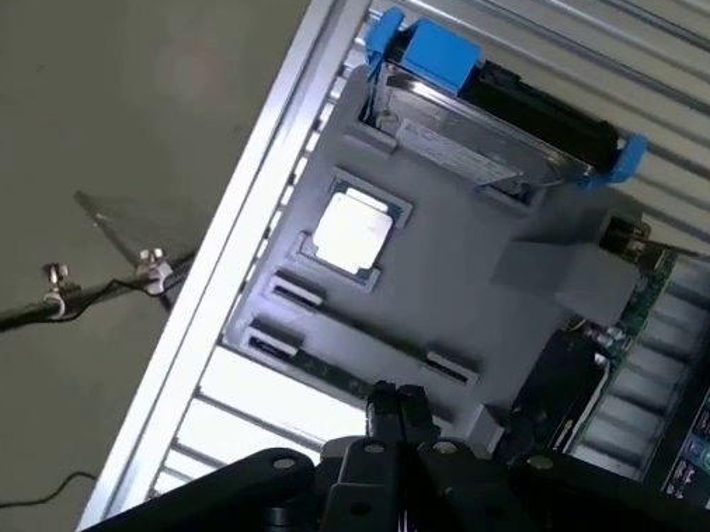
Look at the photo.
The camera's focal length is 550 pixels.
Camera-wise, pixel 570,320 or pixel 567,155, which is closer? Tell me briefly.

Between pixel 570,320 and pixel 567,155, the lens is nearest to pixel 567,155.

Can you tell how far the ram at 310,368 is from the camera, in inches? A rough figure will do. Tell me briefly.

The z-distance from the camera to the ram at 310,368 is 14 inches.

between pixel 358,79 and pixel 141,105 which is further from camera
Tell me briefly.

Between pixel 358,79 and pixel 141,105, the object deeper in the scene is pixel 141,105.

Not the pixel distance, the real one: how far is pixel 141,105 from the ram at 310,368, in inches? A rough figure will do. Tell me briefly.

The Euclidean distance from pixel 141,105 to the ram at 310,368 measures 41 inches.

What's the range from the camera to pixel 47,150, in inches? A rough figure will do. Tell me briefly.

Pixel 47,150 appears at a camera distance of 47 inches.

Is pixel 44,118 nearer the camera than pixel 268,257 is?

Nope.

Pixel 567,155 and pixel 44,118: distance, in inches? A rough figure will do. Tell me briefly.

A straight line from pixel 567,155 to pixel 44,118 would be 51 inches long.

